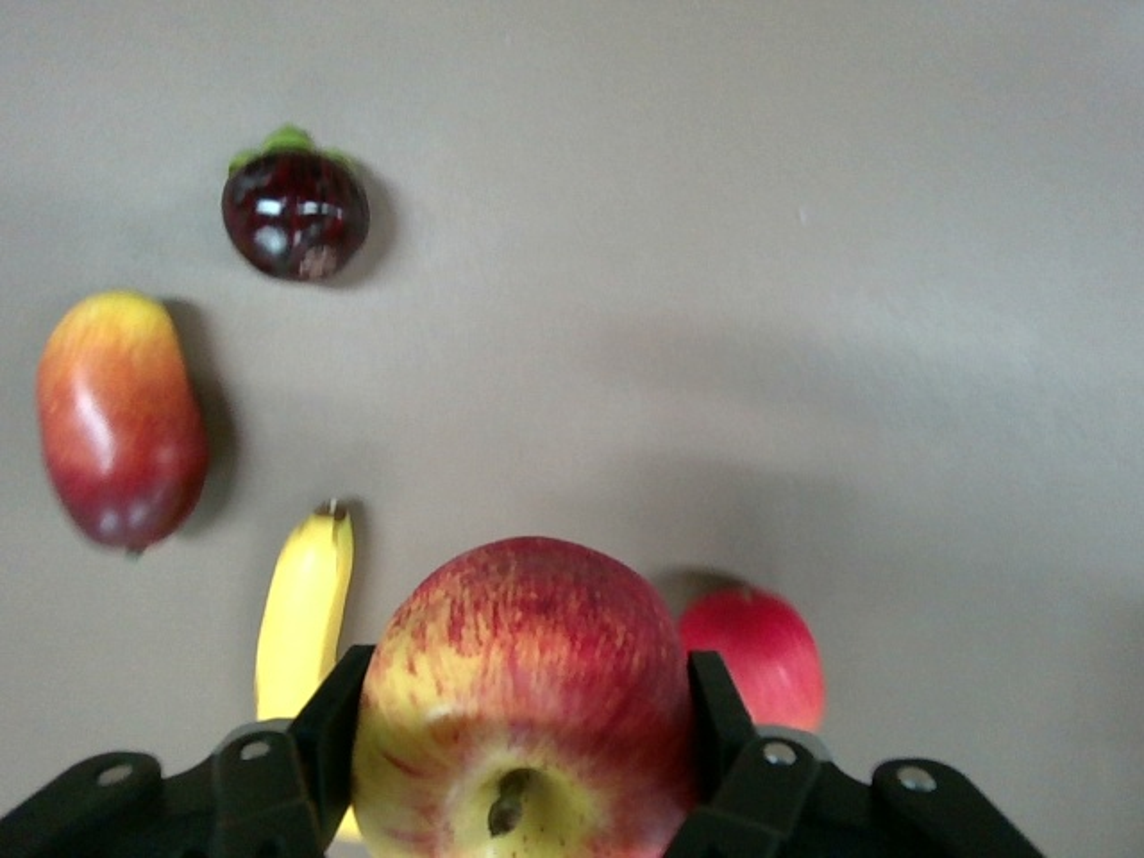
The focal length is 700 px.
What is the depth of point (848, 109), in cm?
32.8
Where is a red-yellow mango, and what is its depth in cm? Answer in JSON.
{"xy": [117, 420], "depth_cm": 30.0}
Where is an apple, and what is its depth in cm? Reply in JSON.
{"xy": [529, 689], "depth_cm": 12.0}
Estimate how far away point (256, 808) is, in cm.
9.2
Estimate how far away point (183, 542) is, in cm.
36.7
